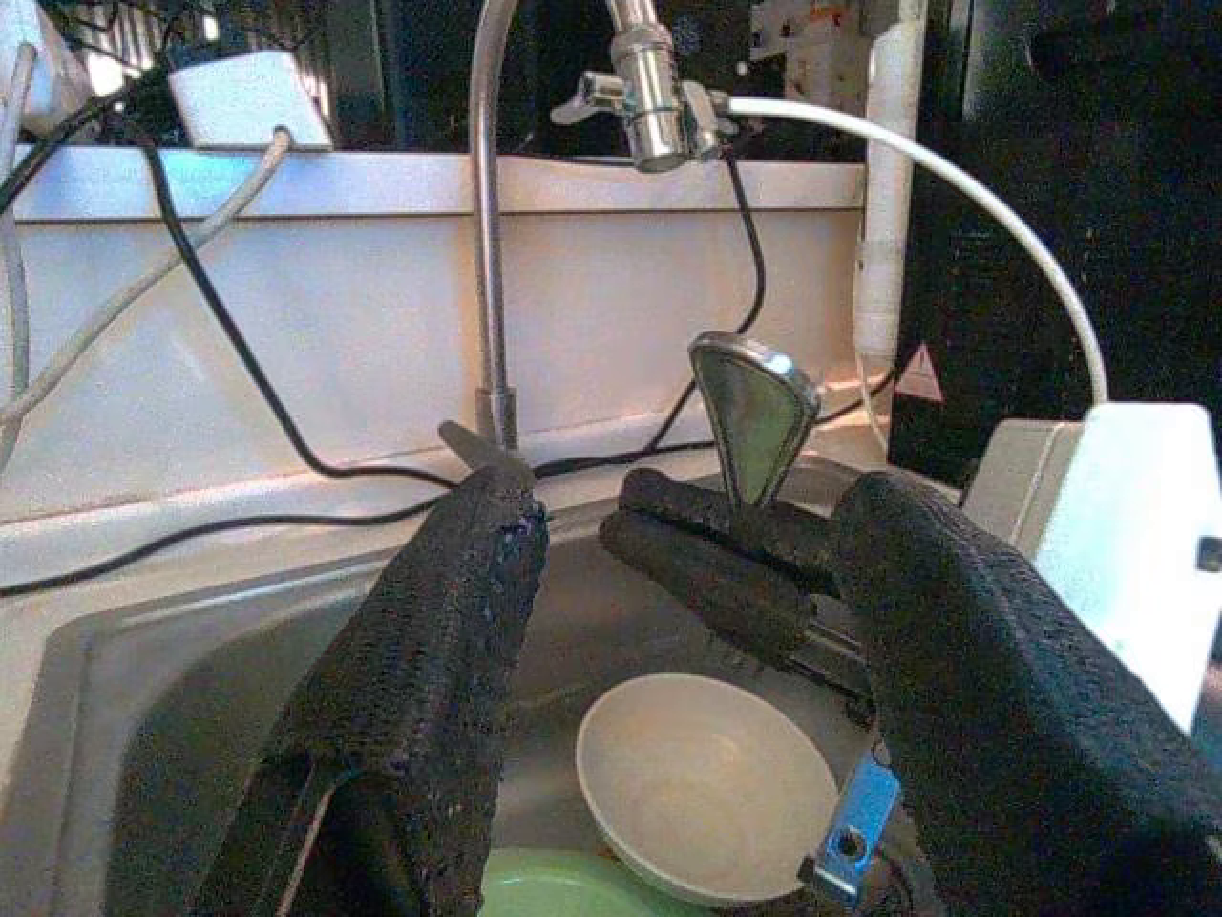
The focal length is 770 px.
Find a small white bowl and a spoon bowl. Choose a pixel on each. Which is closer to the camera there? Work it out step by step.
Small white bowl: pixel (701, 784), depth ≈ 48.3 cm
Spoon bowl: pixel (755, 404), depth ≈ 20.1 cm
Depths: 20.1 < 48.3
Closer: spoon bowl
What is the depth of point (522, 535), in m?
0.088
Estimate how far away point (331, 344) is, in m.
0.494
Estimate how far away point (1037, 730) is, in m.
0.062
